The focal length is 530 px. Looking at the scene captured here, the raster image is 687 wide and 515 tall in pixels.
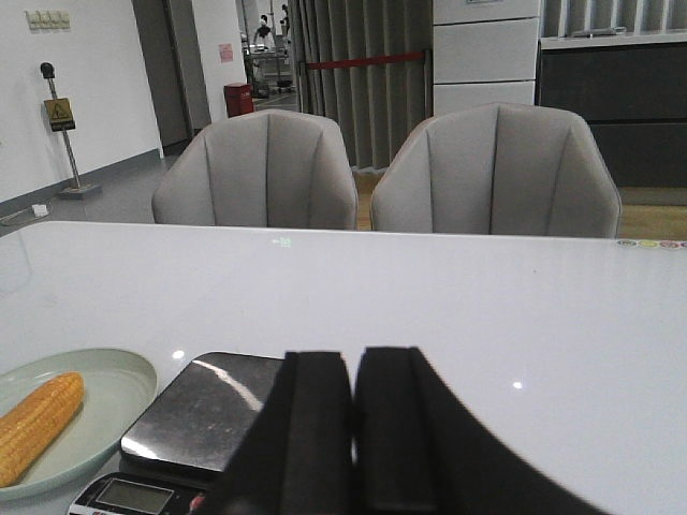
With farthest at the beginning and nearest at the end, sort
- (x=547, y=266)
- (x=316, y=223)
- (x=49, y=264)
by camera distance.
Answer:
(x=316, y=223) > (x=49, y=264) > (x=547, y=266)

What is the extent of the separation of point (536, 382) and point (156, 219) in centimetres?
95.9

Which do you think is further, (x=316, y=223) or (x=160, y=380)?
(x=316, y=223)

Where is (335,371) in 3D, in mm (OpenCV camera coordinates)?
(-1, 24, 102)

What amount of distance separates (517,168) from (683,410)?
27.97 inches

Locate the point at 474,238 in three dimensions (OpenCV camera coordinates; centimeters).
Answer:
(22.0, -1.0, 86.5)

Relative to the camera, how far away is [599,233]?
964mm

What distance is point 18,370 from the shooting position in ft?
1.814

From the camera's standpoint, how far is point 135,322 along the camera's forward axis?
688 millimetres

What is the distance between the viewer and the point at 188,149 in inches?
49.91

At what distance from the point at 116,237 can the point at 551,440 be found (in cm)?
83.5

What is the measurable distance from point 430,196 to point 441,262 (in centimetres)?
39.5

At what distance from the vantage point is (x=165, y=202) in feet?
3.985

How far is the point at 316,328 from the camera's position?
636 millimetres

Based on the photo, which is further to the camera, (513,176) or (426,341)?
(513,176)

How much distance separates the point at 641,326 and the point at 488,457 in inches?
23.81

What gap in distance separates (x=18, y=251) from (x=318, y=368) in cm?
104.3

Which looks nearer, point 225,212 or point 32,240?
point 32,240

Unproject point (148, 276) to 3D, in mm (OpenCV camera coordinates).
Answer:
(-297, 48, 822)

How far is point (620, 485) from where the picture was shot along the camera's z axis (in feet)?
1.299

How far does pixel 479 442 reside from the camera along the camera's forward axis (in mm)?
78

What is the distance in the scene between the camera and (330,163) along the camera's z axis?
1169 mm

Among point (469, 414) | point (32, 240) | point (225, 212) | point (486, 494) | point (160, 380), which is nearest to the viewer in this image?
point (486, 494)
